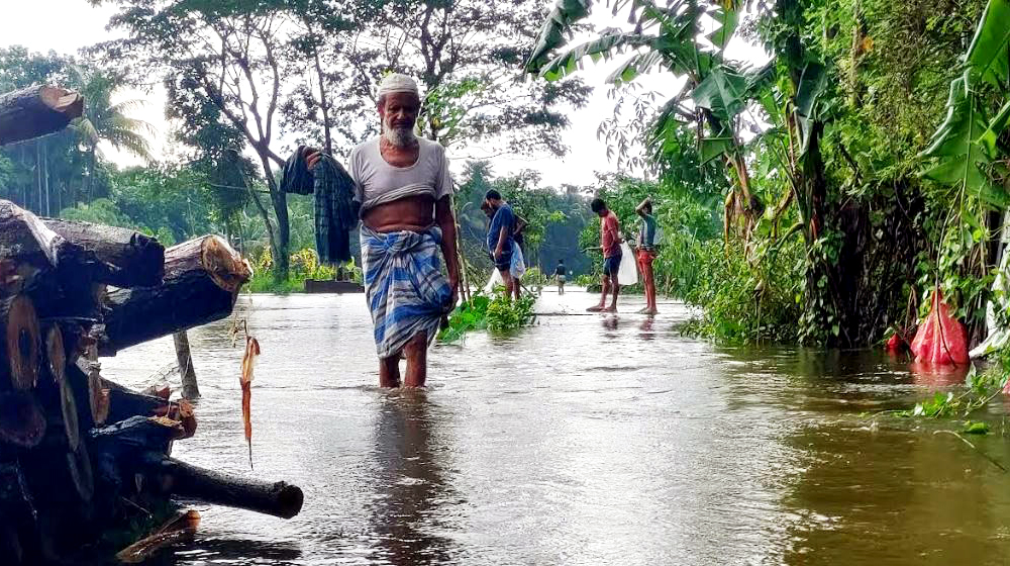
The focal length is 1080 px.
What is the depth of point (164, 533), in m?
2.932
